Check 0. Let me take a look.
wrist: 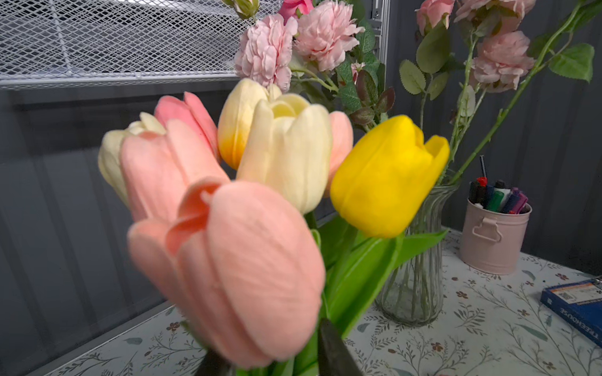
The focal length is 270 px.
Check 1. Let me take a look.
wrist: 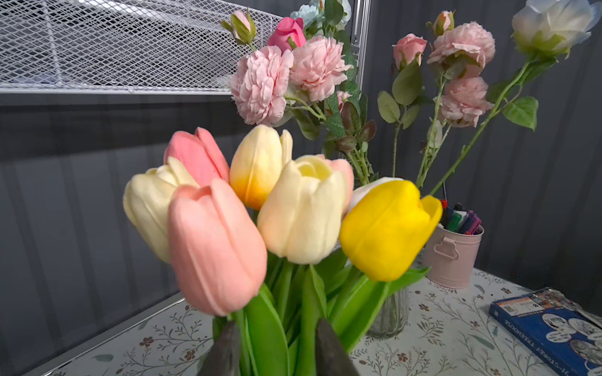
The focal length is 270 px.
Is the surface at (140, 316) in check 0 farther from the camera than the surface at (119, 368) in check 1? Yes
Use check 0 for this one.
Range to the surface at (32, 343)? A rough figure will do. About 14 inches
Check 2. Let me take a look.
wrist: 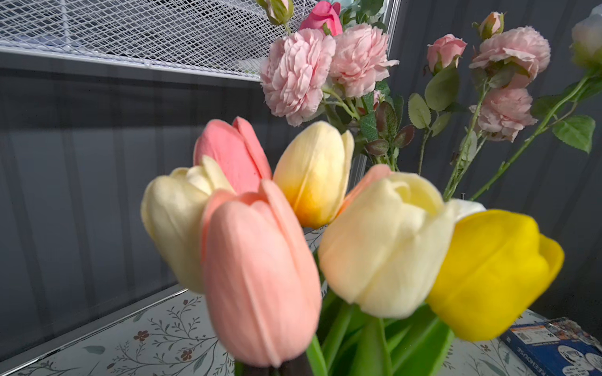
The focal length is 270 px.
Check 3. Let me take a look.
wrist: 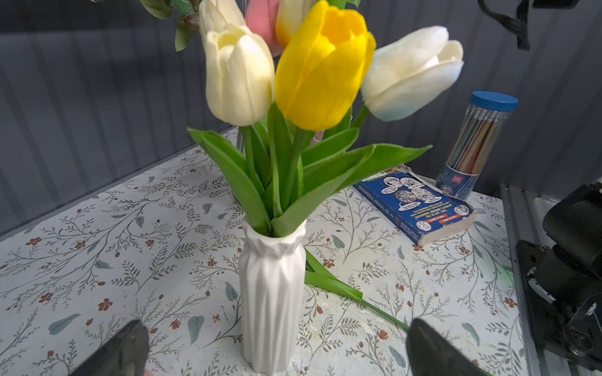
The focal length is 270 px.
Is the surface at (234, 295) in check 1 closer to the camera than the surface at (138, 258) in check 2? Yes
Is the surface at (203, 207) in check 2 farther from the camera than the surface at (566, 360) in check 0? No
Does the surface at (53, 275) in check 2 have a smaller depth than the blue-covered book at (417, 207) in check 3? Yes
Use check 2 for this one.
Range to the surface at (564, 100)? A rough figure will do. About 13 inches
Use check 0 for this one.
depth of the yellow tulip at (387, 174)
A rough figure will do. About 4 inches
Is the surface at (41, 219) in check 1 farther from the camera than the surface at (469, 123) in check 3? No
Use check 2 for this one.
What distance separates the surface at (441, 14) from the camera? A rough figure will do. About 25 inches
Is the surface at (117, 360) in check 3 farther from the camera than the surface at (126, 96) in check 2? No
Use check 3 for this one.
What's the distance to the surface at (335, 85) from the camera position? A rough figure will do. About 4 inches
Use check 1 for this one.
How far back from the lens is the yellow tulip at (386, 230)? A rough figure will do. About 5 inches
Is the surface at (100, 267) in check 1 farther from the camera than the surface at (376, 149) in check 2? Yes
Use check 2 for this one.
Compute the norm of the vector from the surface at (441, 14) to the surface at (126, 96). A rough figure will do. About 27 inches
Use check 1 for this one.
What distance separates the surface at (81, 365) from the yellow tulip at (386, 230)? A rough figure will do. About 18 inches
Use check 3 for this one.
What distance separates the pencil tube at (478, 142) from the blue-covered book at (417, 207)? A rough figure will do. About 6 inches
